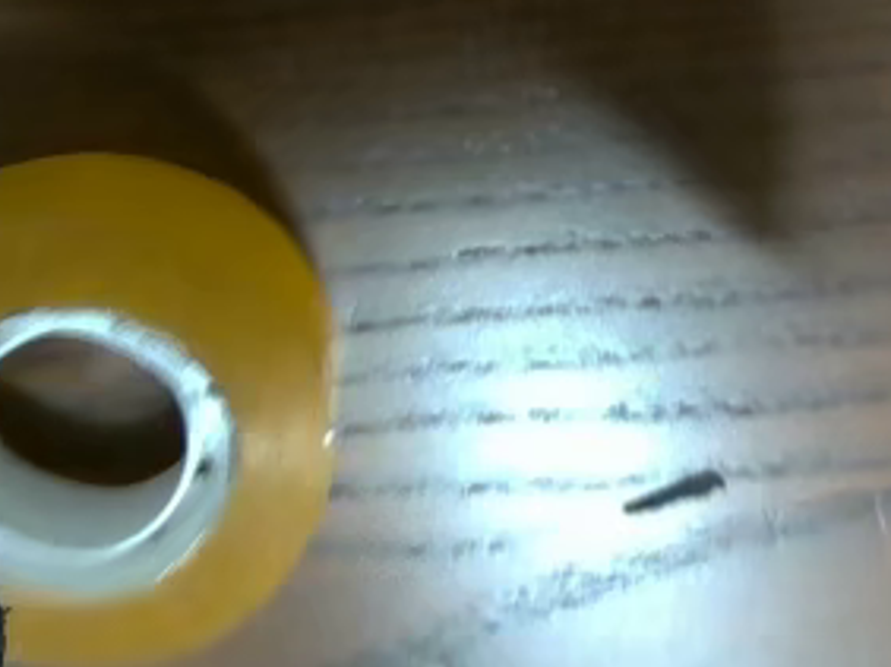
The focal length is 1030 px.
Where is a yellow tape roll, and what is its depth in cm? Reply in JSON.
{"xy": [102, 248], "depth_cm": 9.7}
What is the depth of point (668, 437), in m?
0.132
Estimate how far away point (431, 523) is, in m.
0.134
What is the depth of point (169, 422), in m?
0.125
